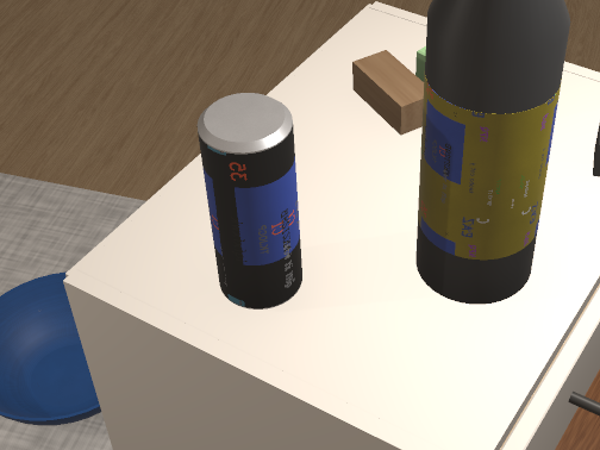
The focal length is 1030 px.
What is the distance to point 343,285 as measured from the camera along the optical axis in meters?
0.664

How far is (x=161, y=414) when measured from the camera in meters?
0.719

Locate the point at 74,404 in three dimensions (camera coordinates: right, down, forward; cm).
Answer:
(-21.6, 17.2, 100.4)

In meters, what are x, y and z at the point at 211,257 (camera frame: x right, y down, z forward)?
(-0.058, 0.022, 0.687)

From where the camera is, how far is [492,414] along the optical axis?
58.4cm

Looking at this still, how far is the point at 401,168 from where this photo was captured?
0.745 metres

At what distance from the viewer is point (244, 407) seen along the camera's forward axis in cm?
64.4

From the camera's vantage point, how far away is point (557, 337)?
62.3 cm

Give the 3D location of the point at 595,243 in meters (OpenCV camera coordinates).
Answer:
(0.198, 0.012, 0.681)

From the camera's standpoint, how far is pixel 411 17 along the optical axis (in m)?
0.890

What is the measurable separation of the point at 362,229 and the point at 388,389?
0.450ft

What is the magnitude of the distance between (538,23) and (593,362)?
0.275 metres

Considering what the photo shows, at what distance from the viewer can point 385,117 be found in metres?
0.785

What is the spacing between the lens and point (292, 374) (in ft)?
2.011
